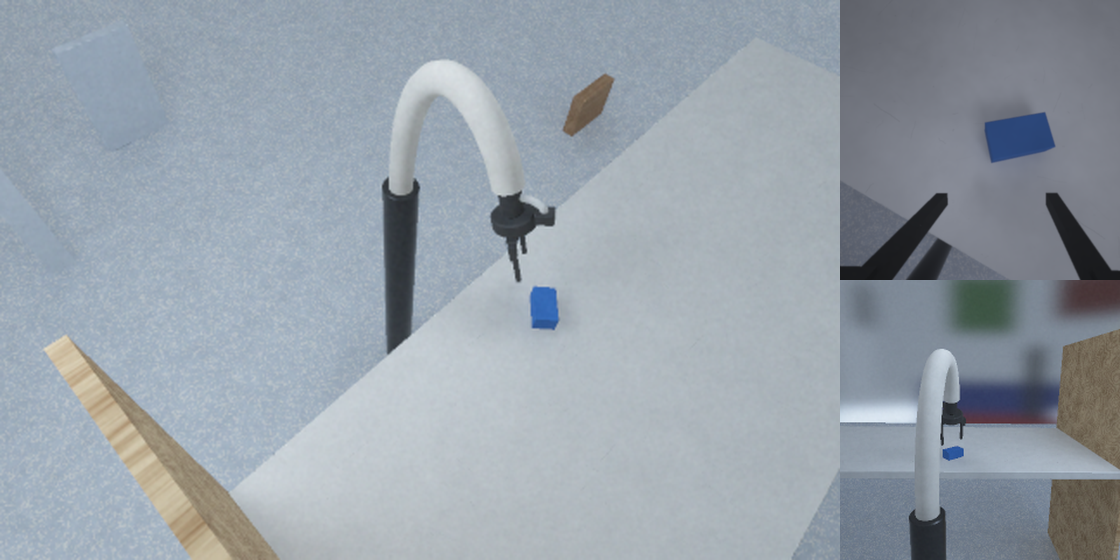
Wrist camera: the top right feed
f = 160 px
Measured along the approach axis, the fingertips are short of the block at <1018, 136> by 7.6 centimetres.
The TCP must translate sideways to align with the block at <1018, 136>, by 2.2 centimetres right.
